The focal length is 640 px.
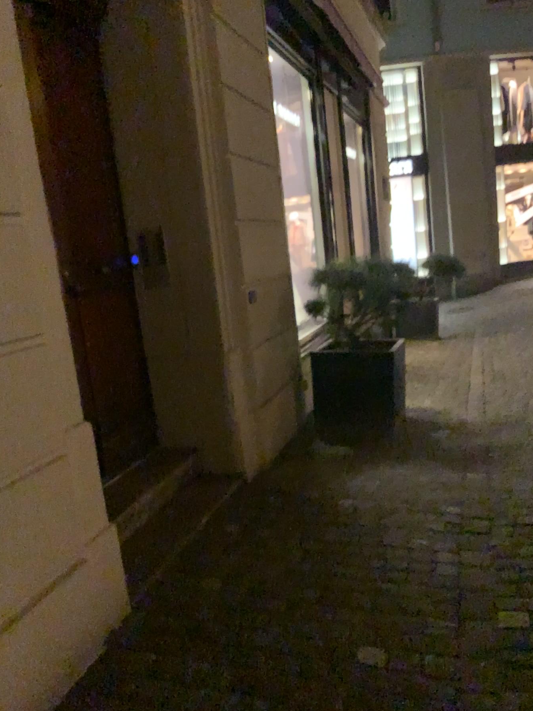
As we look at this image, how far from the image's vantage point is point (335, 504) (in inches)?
130

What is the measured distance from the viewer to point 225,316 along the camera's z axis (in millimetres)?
3762

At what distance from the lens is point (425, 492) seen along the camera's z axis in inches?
132

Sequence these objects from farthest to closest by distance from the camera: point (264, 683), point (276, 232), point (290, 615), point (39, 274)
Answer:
1. point (276, 232)
2. point (290, 615)
3. point (39, 274)
4. point (264, 683)

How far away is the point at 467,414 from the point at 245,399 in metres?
1.82

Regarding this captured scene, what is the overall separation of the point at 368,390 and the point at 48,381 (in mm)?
2872

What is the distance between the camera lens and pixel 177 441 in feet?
12.6

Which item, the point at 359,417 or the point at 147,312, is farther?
the point at 359,417

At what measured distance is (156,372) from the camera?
384 cm

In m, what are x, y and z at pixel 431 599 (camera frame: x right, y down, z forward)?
(0.60, 0.89, 2.33)

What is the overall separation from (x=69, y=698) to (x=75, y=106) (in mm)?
2763

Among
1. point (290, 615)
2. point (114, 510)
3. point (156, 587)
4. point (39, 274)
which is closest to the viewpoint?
point (39, 274)

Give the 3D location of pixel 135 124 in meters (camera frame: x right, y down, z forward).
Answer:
(-0.73, -1.29, 3.58)

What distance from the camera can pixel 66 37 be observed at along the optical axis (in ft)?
10.8

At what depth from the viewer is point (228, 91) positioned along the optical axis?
3840mm

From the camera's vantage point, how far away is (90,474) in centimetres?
228

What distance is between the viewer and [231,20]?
3.90 meters

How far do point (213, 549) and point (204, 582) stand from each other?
0.98 feet

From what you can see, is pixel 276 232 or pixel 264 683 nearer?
pixel 264 683

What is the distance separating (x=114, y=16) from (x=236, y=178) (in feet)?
3.56

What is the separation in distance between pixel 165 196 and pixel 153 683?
2.52 m

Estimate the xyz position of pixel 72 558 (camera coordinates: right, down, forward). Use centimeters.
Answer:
(-64, 67, 212)

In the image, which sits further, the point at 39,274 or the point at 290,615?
the point at 290,615
